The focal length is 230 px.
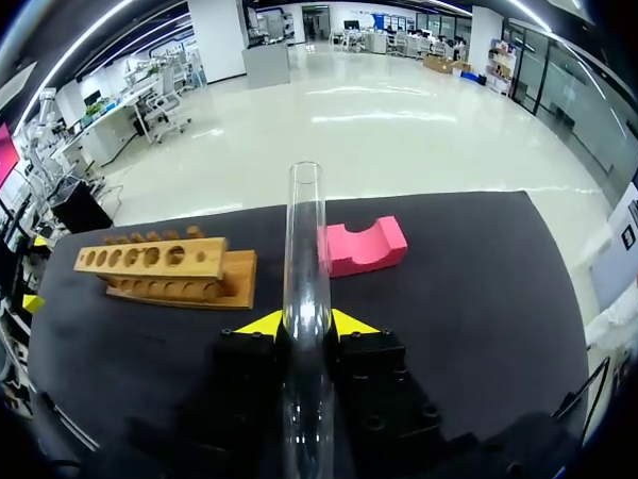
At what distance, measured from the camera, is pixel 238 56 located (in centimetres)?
319.7

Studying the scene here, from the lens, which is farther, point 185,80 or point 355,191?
point 185,80

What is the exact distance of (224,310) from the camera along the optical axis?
219 millimetres

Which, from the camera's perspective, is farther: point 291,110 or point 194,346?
point 291,110

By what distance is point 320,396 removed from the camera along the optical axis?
8.0 cm

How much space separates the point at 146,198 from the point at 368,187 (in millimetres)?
1905

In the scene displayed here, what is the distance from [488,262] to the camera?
0.236 meters

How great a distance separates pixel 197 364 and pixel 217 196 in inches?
60.37

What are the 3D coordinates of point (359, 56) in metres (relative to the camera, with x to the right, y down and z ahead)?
(1.037, -4.436, 4.086)

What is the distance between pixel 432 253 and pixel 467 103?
4032 mm

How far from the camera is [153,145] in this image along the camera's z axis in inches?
85.88

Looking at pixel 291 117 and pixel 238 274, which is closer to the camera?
pixel 238 274

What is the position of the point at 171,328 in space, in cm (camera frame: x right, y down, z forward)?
(-16.8, 10.4, 20.4)

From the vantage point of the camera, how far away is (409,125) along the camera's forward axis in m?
2.062

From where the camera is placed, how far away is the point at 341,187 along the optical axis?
59.68 inches

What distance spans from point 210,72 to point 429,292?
17.354 feet

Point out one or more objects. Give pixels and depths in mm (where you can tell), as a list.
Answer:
- pink cradle block (362, 246): 231 mm
- clear glass test tube (307, 250)

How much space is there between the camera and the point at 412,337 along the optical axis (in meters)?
0.195
